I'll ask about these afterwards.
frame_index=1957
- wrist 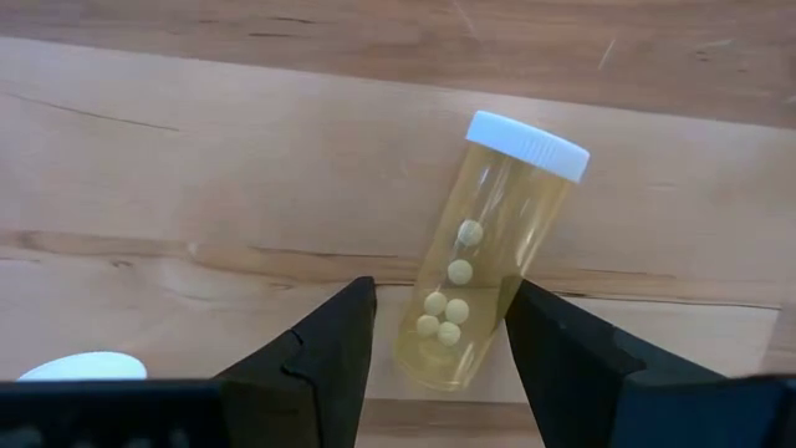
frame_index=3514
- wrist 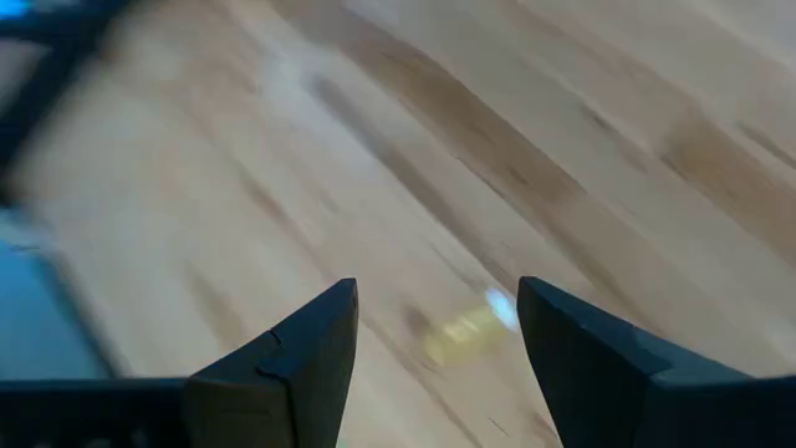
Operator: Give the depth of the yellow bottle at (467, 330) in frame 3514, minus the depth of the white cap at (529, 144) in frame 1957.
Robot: 194mm
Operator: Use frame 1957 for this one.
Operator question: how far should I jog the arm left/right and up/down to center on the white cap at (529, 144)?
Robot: Right 19mm, then up 40mm
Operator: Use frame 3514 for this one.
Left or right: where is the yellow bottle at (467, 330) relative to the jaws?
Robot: Right
